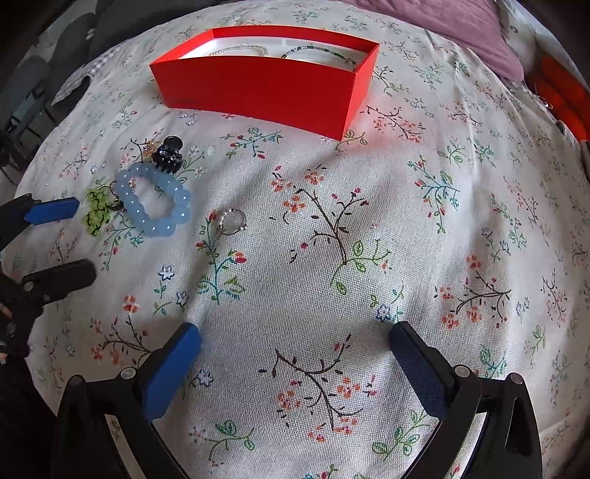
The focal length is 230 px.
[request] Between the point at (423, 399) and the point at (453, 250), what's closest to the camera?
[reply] The point at (423, 399)
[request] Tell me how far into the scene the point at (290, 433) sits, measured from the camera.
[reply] About 84 mm
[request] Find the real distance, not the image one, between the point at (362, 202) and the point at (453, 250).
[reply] About 66 mm
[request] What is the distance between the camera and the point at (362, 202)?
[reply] About 123 mm
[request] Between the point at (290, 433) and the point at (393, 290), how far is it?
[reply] About 88 mm
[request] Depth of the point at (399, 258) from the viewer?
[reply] About 114 mm
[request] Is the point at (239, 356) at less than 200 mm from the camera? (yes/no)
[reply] Yes
